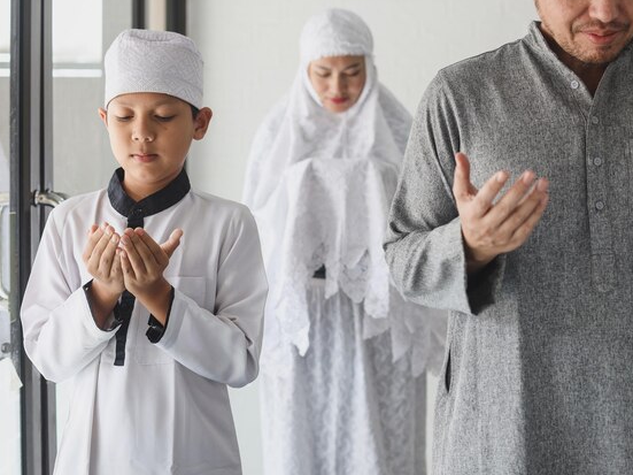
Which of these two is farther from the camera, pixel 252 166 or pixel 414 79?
pixel 414 79

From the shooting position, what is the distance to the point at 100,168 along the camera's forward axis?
2943 mm

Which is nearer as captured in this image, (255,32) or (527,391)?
(527,391)

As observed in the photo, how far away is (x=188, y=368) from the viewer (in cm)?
150

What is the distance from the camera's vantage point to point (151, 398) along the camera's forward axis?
1488 millimetres

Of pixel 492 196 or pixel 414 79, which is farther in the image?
pixel 414 79

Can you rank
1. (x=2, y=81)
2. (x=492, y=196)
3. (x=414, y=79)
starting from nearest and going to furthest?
(x=492, y=196), (x=2, y=81), (x=414, y=79)

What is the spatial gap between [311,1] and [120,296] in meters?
2.45

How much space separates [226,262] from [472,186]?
19.1 inches

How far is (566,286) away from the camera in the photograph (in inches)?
50.9

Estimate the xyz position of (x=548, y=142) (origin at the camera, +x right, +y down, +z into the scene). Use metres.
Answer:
(0.31, -0.13, 1.32)

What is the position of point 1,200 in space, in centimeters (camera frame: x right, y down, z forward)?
(-65, -8, 200)

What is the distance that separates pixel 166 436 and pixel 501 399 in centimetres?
51

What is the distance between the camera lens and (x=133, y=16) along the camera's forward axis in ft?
11.4

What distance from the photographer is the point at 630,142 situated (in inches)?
51.7

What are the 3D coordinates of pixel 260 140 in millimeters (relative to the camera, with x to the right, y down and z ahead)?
(-171, -294, 2965)

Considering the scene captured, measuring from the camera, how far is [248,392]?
12.2 ft

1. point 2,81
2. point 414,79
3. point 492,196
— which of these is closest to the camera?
point 492,196

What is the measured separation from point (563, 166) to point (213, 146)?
268 centimetres

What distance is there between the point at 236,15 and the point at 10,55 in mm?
1759

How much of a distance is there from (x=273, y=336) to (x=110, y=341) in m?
1.30

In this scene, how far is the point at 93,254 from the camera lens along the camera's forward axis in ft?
4.51

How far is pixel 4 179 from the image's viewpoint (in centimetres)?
209
